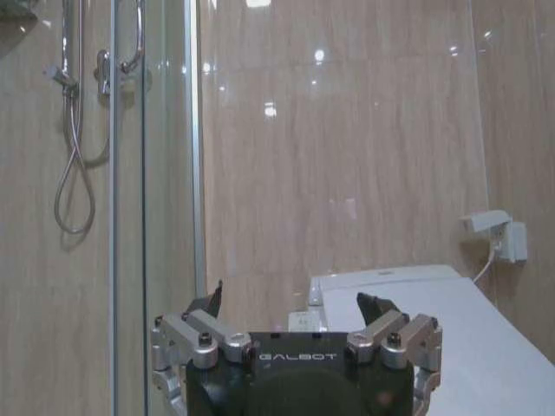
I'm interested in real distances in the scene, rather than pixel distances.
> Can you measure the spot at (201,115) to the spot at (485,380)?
about 91.7 centimeters
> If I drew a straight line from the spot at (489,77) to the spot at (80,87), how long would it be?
about 140.4 centimeters
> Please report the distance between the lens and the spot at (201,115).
about 96.8 centimeters
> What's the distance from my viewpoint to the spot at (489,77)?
about 95.8 centimeters
